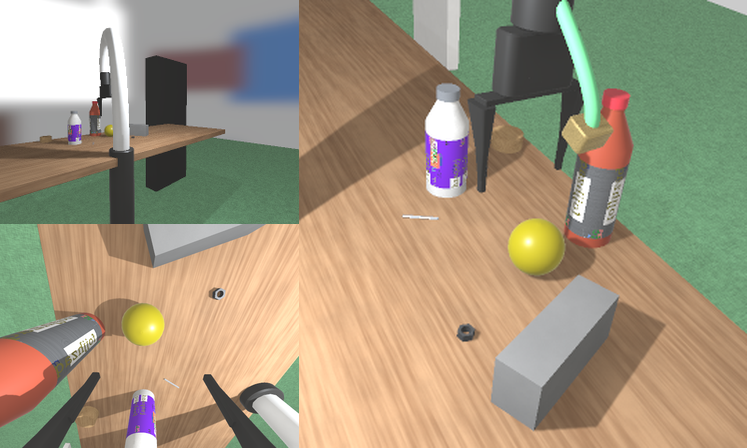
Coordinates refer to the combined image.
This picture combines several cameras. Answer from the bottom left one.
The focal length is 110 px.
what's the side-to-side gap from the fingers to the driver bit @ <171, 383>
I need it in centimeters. right: 4.9
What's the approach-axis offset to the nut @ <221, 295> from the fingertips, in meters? 0.115
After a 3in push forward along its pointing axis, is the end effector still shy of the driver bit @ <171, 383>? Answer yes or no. Yes
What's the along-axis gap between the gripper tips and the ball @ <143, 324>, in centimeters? 5.0
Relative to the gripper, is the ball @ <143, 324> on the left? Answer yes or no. Yes
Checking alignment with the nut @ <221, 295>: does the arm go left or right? right
